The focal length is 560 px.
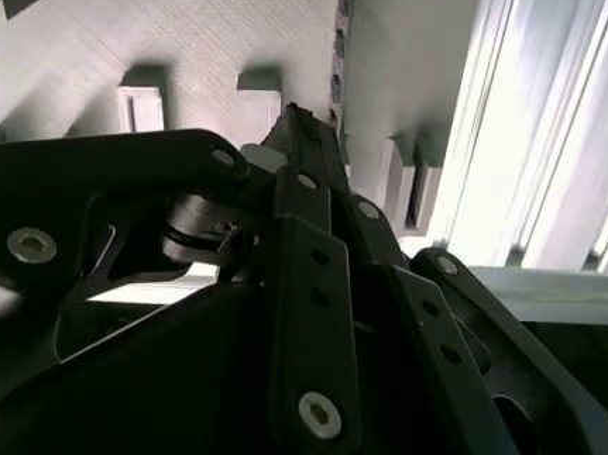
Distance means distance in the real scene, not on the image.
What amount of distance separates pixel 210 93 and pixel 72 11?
0.061 metres

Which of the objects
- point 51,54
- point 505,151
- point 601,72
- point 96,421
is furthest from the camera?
point 505,151

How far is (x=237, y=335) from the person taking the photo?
0.083 metres

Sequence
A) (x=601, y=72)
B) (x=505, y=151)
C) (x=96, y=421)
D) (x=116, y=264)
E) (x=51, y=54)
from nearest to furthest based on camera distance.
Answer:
(x=96, y=421)
(x=116, y=264)
(x=51, y=54)
(x=601, y=72)
(x=505, y=151)

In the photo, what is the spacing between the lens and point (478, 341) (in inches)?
4.58

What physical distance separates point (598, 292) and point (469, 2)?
0.587 feet

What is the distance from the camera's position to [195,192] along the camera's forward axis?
0.110 metres

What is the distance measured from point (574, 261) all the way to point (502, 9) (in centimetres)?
14.1

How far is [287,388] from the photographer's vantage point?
0.227ft

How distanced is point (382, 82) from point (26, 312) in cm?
18.1

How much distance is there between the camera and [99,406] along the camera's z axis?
0.207ft

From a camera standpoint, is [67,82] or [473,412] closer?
[473,412]

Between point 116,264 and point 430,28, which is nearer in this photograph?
point 116,264

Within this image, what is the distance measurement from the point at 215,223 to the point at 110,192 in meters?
0.029

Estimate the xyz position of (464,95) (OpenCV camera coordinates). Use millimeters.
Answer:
(67, -55, 233)

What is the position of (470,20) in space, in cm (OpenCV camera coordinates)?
(6.3, -7.9, 21.1)

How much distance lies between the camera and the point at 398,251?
0.123 m

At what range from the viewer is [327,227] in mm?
113

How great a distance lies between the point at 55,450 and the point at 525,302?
28.7 cm

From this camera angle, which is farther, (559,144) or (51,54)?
(559,144)

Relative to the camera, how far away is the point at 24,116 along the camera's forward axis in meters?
0.226

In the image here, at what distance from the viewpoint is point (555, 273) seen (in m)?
0.297

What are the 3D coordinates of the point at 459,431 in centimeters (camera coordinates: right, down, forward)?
(2.0, 2.6, 7.6)
